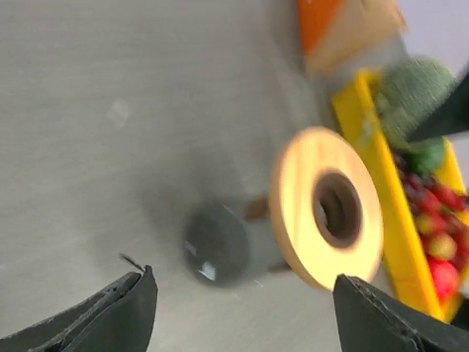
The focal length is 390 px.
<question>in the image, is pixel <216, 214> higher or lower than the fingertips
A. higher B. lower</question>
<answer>A. higher</answer>
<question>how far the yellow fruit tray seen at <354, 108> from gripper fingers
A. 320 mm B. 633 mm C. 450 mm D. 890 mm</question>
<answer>C. 450 mm</answer>
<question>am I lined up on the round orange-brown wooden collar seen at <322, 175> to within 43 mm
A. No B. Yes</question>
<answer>A. No</answer>
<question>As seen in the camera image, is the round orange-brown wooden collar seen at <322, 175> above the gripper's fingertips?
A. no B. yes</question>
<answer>B. yes</answer>
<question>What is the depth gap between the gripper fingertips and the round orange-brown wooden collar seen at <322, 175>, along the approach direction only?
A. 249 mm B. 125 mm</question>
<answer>B. 125 mm</answer>
